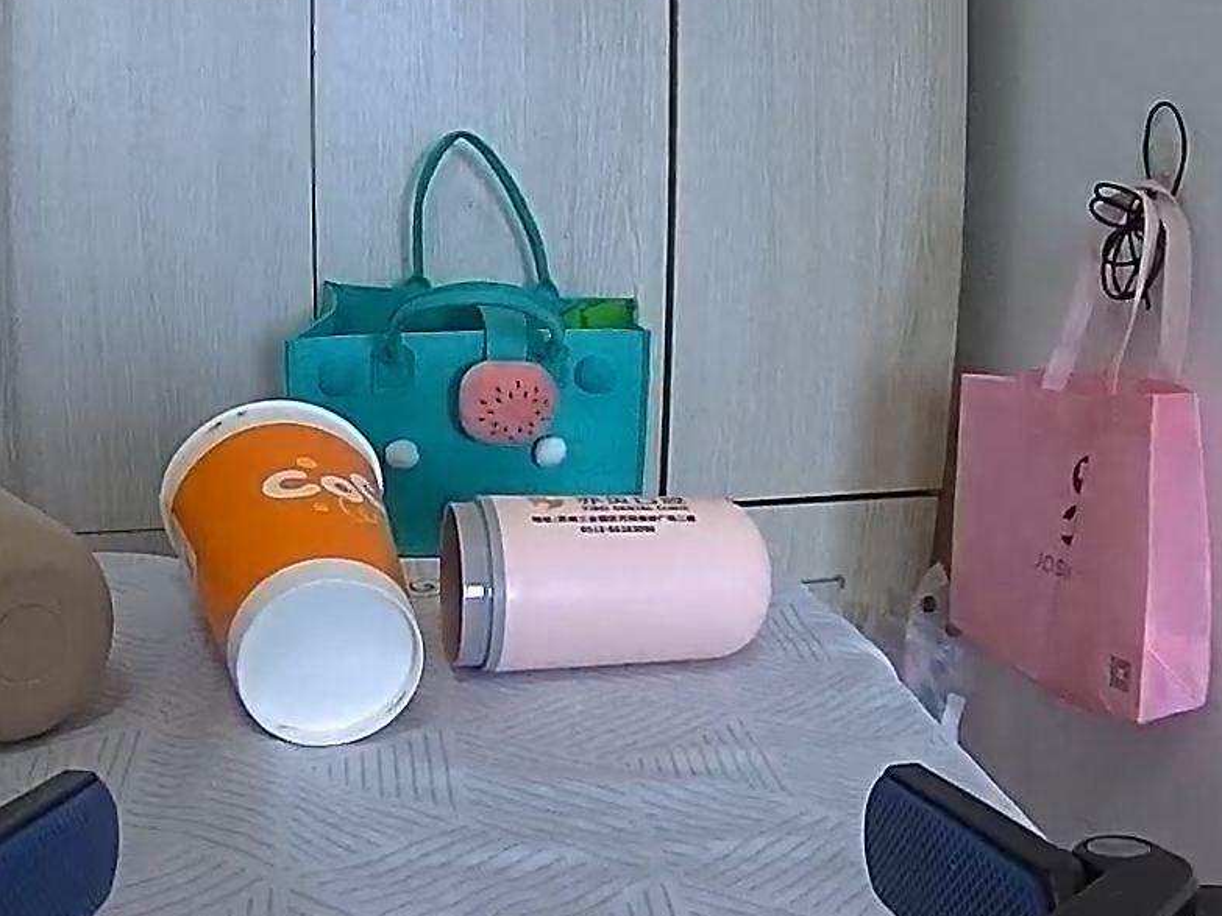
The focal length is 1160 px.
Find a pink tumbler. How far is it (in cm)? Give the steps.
Pixel: (607, 581)
Edge pixels: (607, 497), (607, 668)
Size in pixels = 668 - 497 = 171 px
Real size ≈ 6.0 cm
Distance = focal length * real size / size in pixels = 1160 * 6.0 / 171 = 40.7 cm
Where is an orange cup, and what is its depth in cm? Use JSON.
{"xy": [303, 570], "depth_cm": 34.7}
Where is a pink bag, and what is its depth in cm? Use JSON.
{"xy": [1091, 539], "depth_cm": 87.5}
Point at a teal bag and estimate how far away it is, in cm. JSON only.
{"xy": [467, 398], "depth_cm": 91.7}
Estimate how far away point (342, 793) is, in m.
0.33
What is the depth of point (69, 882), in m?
0.11
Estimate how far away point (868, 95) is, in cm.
112.7
